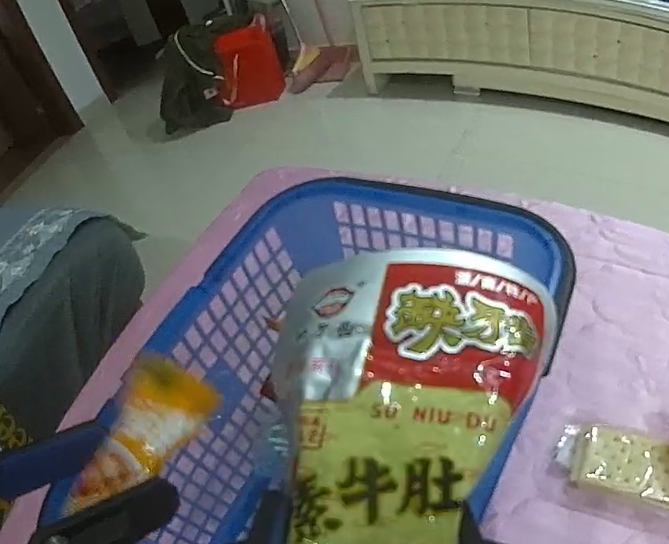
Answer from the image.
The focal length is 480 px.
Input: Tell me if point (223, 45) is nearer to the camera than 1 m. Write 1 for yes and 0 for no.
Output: 0
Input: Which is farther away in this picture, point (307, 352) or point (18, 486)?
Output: Comparing point (18, 486) and point (307, 352), the more distant object is point (18, 486).
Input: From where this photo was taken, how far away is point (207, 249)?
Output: From where the picture was taken, point (207, 249) is about 0.497 m away.
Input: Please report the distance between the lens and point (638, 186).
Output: The photo places point (638, 186) at a depth of 1.068 m.
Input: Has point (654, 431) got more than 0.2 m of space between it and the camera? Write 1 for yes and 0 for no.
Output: 1
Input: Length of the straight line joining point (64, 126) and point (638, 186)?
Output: The real-world distance between point (64, 126) and point (638, 186) is approximately 2.925 m.
